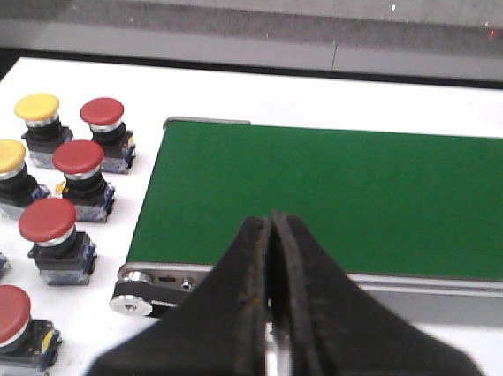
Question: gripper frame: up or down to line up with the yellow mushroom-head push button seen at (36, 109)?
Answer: To aim directly at the yellow mushroom-head push button seen at (36, 109), the end effector must shift, in its own frame, down.

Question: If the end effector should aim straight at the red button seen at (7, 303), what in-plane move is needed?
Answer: For the TCP to aim directly at the red button seen at (7, 303), the required in-plane correction is 15.6 centimetres left and 11.1 centimetres down.

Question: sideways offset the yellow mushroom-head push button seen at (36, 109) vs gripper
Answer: With respect to the gripper tips, the lateral displacement of the yellow mushroom-head push button seen at (36, 109) is 20.3 centimetres left.

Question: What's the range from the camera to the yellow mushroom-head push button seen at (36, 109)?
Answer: The yellow mushroom-head push button seen at (36, 109) has a depth from the camera of 39.4 centimetres.

